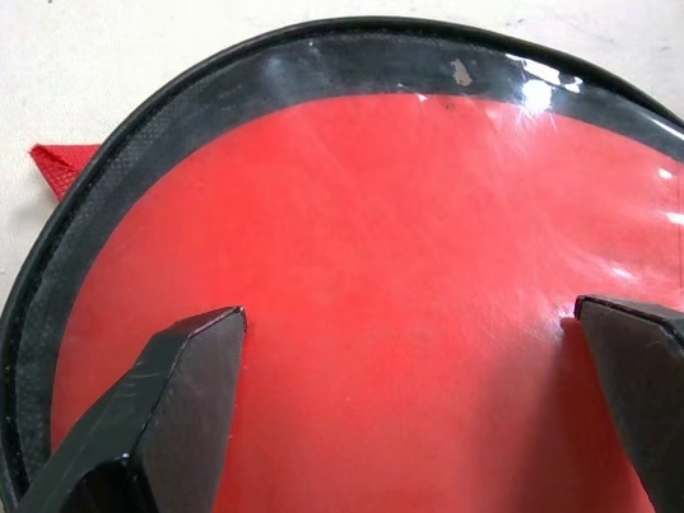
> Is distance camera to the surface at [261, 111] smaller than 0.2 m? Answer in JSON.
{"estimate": true}
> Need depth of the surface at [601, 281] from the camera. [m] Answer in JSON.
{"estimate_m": 0.111}
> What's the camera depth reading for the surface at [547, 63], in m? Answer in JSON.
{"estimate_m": 0.137}
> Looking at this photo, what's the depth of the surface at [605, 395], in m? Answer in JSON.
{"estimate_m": 0.091}
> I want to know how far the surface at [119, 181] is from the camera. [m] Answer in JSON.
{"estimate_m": 0.115}
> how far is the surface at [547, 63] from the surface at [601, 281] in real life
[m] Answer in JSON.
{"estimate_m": 0.066}
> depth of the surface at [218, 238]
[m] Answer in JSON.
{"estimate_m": 0.113}
